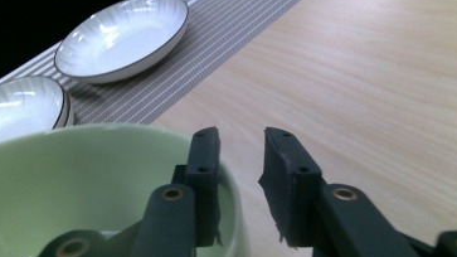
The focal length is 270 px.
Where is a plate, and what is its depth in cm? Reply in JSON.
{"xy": [127, 35], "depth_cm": 40.2}
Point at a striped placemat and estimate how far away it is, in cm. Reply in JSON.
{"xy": [234, 8], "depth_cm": 37.6}
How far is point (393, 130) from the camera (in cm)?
20.1
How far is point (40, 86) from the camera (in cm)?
30.5
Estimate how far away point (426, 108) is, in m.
0.205
